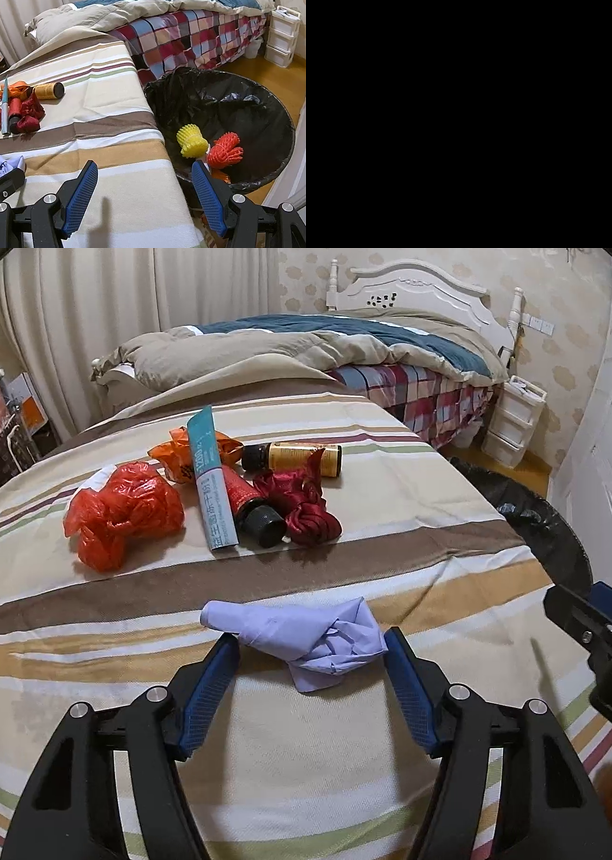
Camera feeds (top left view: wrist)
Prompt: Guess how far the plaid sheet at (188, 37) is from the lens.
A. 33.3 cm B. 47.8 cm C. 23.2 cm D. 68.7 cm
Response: D

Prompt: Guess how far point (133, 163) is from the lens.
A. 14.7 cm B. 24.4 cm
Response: A

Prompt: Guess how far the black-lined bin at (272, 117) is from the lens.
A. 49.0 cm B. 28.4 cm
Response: B

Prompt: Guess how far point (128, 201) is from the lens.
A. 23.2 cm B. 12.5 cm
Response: B

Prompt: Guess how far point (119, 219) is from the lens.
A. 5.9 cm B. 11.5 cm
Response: B

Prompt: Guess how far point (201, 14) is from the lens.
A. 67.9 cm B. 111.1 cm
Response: A

